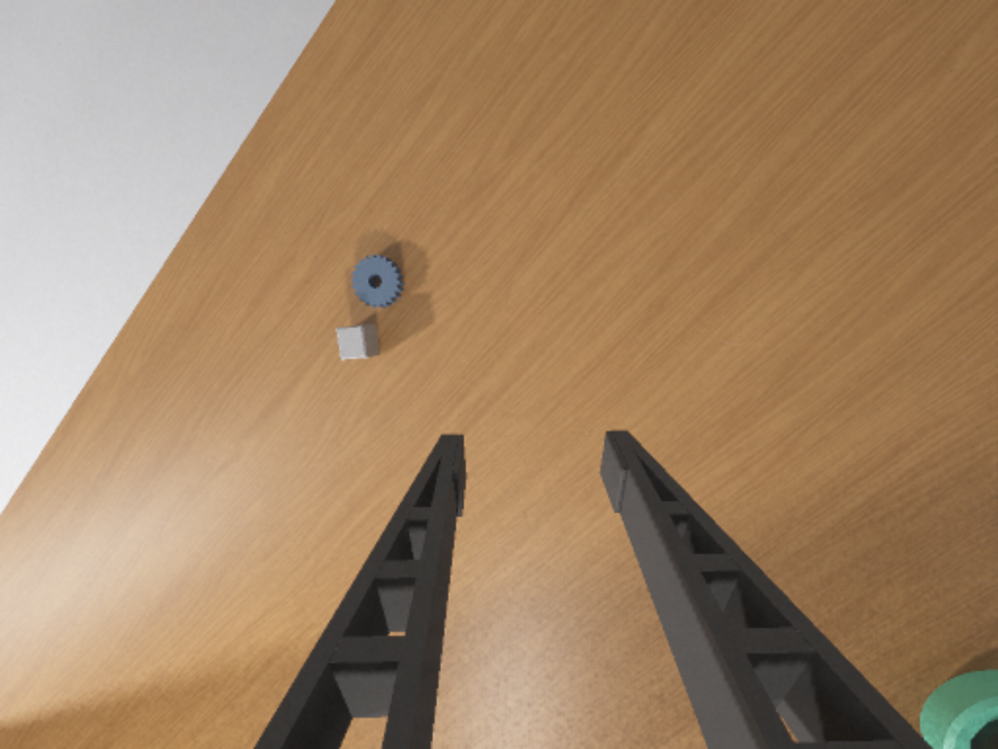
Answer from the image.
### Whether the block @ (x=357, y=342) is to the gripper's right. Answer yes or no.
No

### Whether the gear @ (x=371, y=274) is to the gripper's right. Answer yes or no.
No

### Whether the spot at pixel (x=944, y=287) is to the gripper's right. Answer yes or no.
Yes

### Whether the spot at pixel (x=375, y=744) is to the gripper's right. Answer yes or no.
No

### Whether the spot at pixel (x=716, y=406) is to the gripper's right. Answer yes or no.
Yes

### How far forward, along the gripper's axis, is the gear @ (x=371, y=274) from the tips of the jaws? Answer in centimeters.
Around 19.6 centimeters to go.

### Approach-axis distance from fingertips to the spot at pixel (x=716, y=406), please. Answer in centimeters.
About 13.7 centimeters, forward only.

